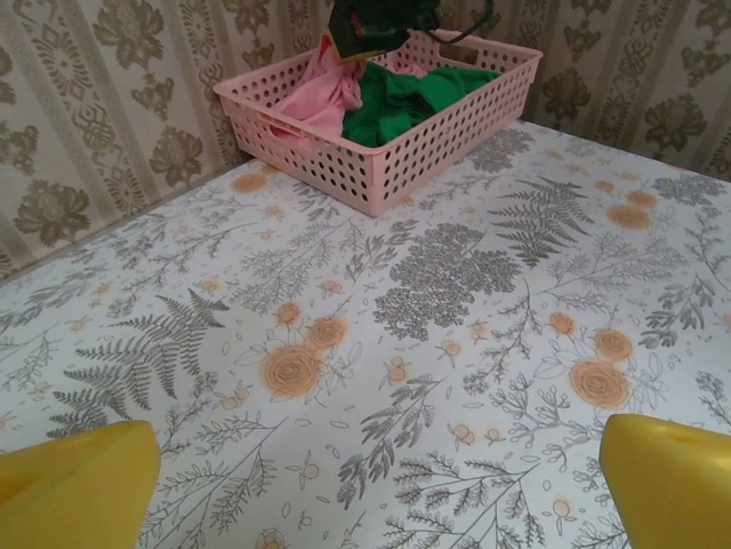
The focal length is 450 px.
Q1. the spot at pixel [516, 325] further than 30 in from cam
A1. No

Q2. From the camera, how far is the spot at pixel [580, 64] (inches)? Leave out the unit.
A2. 22.9

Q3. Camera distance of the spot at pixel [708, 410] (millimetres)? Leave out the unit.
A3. 295

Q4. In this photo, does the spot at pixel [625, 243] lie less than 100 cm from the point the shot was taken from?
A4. Yes

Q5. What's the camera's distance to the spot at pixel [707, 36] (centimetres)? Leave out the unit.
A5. 48.2

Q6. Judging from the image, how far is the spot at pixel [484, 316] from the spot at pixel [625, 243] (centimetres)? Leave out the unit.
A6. 17.4

